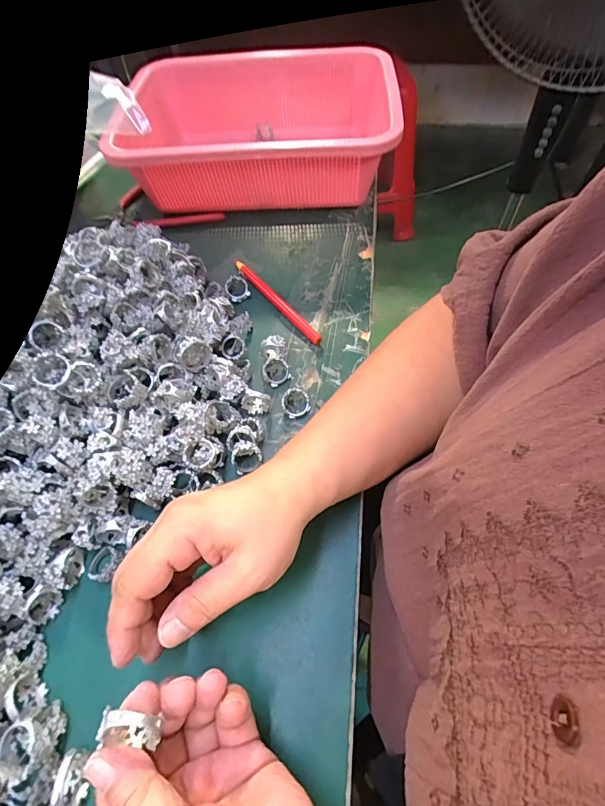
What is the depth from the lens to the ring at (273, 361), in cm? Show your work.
Opposite edges: (270, 335), (277, 387)
Actual size across the line of sight ≈ 4.5 cm
Size in pixels = √((277 − 270)² + (387 − 335)²) = 52 px
Focal length ≈ 410 px
Depth = focal length × actual size / size in pixels = 410 × 4.5 / 52 = 35.5 cm
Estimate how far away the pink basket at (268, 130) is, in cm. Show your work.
Opposite edges: (99, 142), (403, 130)
Actual size across the line of sight ≈ 35.3 cm
Size in pixels = √((403 − 99)² + (142 − 130)²) = 304 px
Depth = focal length × actual size / size in pixels = 410 × 35.3 / 304 = 47.6 cm
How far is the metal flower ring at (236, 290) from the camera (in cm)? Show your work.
Opposite edges: (237, 274), (237, 303)
Actual size across the line of sight ≈ 2.9 cm
Size in pixels = 303 − 274 = 29 px
Depth = focal length × actual size / size in pixels = 410 × 2.9 / 29 = 41.0 cm
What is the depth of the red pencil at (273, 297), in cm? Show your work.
Opposite edges: (235, 261), (320, 343)
Actual size across the line of sight ≈ 11.5 cm
Size in pixels = √((320 − 235)² + (343 − 261)²) = 118 px
Depth = focal length × actual size / size in pixels = 410 × 11.5 / 118 = 40.0 cm
